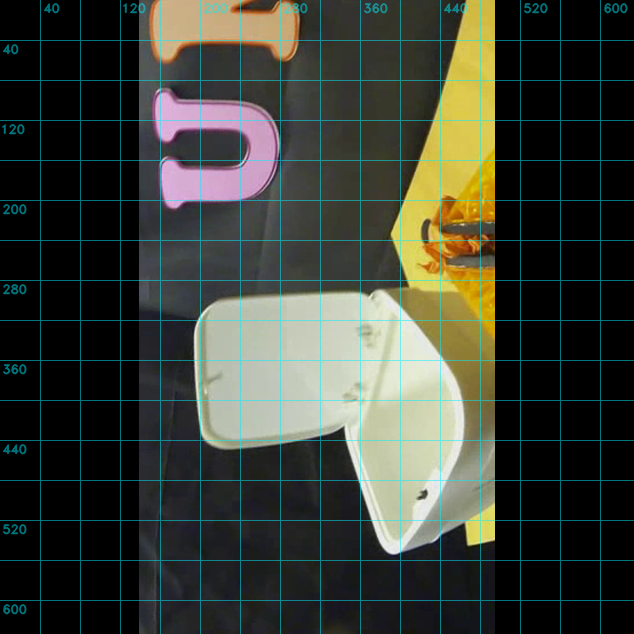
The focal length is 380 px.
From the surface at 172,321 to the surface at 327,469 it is 73.1 cm.
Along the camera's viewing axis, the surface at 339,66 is 60.9 cm out.
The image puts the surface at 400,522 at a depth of 31.1 cm.
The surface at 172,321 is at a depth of 117.2 cm.
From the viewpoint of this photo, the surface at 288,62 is 59.2 cm away.
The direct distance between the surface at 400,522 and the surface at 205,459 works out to 86.1 cm.
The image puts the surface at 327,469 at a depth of 108.4 cm.
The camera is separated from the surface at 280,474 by 104.6 cm.
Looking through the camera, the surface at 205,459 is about 100.9 cm away.
